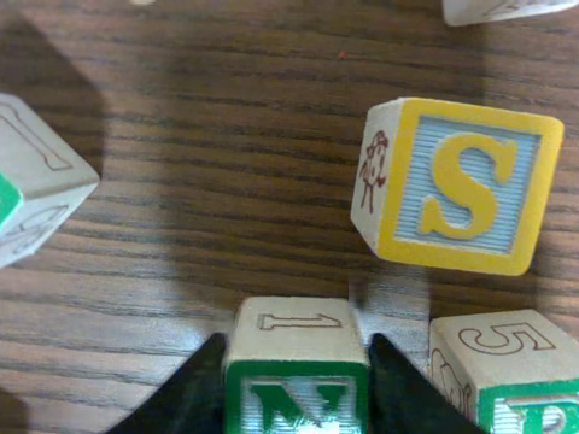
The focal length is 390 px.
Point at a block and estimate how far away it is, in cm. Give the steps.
Position in the image: (457, 163)
Edge pixels: (442, 267), (467, 105)
Apparent size = sqrt((467 - 442)^2 + (267 - 105)^2) = 164 px
Physical size: about 2.9 cm
Distance from the camera = focal length * physical size / apparent size = 390 * 2.9 / 164 = 6.9 cm
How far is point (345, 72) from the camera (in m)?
0.095
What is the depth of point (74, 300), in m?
0.108
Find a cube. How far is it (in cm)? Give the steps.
Position in the image: (297, 365)
Edge pixels: (226, 365), (367, 365)
Apparent size = 367 - 226 = 141 px
Physical size: about 2.7 cm
Distance from the camera = focal length * physical size / apparent size = 390 * 2.7 / 141 = 7.5 cm
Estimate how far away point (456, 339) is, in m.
0.097
